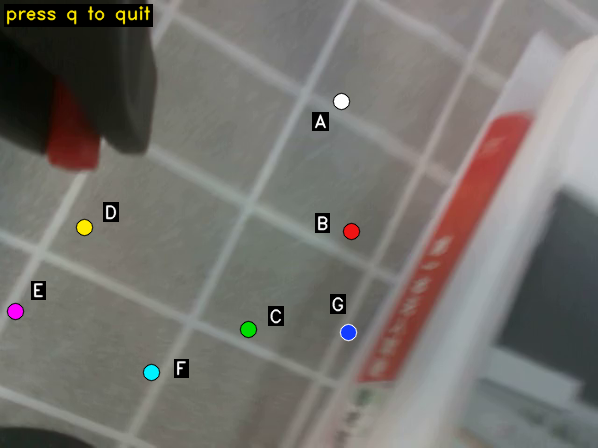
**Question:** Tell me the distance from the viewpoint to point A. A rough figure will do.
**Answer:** 7 inches.

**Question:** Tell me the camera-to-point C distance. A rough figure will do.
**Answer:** 7 inches or so.

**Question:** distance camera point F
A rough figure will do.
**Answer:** Close to 7 inches.

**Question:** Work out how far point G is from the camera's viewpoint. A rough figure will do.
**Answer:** That's 7 inches.

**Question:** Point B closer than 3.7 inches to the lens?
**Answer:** nope

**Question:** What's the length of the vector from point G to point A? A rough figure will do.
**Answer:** It's about 3 inches.

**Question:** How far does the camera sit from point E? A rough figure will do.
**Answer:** It's 6 inches away.

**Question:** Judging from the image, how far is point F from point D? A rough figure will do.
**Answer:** Around 2 inches, point to point.

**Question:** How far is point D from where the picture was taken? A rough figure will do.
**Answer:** Depth: 6 inches.

